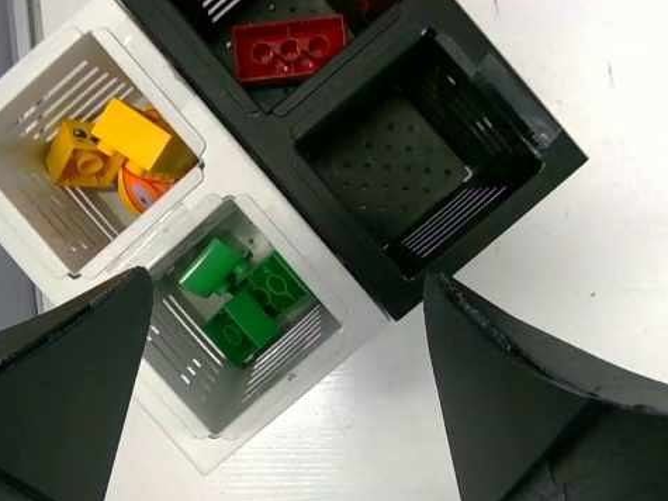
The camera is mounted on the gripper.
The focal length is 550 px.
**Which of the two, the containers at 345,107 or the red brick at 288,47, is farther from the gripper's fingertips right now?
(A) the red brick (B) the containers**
(A)

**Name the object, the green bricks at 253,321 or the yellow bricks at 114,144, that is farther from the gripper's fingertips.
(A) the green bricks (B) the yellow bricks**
(A)

